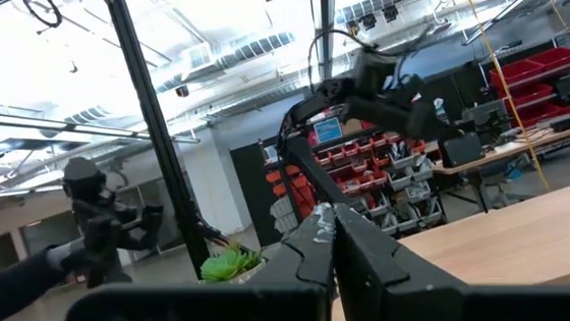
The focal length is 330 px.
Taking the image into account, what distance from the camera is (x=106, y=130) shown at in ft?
13.494

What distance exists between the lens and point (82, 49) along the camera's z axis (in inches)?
121.21

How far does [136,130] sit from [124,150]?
0.417 meters

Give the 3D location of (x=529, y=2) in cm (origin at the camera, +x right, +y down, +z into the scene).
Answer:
(314.6, -202.7, 409.4)

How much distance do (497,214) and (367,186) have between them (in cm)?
201.1

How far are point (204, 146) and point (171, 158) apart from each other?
13.175 feet

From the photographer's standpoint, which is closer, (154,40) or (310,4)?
(310,4)

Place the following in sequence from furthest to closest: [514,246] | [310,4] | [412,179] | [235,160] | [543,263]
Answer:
1. [235,160]
2. [310,4]
3. [412,179]
4. [514,246]
5. [543,263]

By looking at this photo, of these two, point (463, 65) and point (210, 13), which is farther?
point (463, 65)

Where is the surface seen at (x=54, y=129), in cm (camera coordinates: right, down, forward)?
(-258.1, -34.2, 378.5)

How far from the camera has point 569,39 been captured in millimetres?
4005

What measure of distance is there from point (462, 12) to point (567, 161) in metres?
2.177

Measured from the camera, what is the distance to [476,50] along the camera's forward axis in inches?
163.83

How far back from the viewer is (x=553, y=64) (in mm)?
4005

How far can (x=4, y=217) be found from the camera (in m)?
4.326

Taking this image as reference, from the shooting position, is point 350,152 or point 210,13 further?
point 210,13

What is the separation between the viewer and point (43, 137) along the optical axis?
12.630 feet

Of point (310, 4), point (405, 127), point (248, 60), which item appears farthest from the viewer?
point (248, 60)

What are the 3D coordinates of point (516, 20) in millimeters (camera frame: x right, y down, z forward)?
(3004, -1808, 4139)

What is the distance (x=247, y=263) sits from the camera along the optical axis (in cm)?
67.1

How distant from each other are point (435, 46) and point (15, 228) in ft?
19.310

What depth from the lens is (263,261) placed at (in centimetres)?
69.1

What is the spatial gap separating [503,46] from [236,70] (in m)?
3.462
